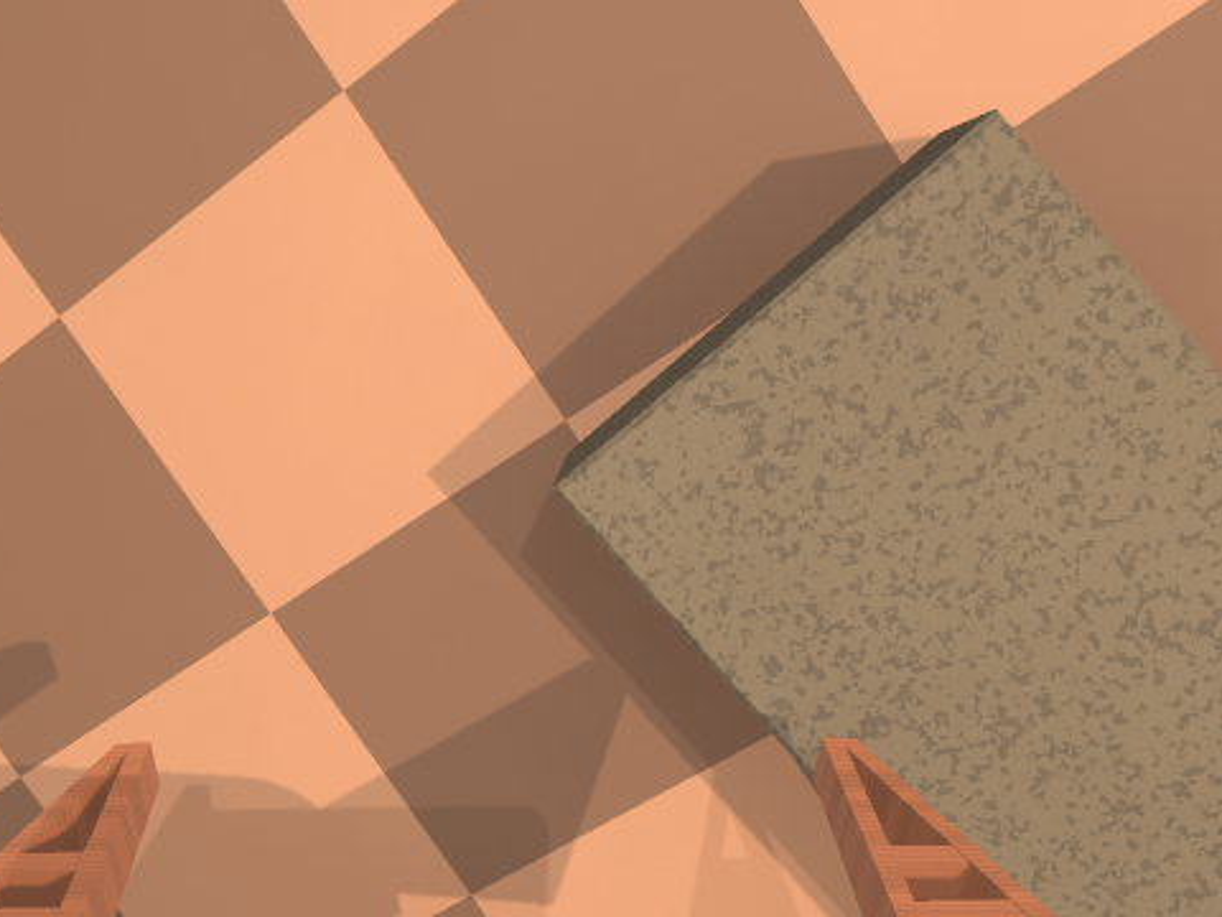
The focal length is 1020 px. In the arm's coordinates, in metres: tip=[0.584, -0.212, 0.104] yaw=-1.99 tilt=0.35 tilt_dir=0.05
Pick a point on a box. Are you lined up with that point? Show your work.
Box: pixel (989, 538)
Going straight down, the gripper lands at: (527, 640)
Gap right in the image ≈ 0.053 m
Gap up in the image ≈ 0.024 m
Image right, in the arm's axes = (cos(yaw), sin(yaw)) = (cos(-1.99), sin(-1.99)) = (-0.407, -0.913)
Image up, in the arm's axes = (-sin(yaw), cos(yaw)) = (0.913, -0.407)
Move = gap right × image right + gap up × image up = 0.053 × (-0.407, -0.913) + 0.024 × (0.913, -0.407) = (0.000, -0.058) m
New position = tip + move = (0.584, -0.212) + (0.000, -0.058) = (0.584, -0.270) m
Length of the move = √(0.000² + (-0.058)²) = 0.058 m
Lined up (within 0.02 m)? 0.058 ≥ 0.02, so no
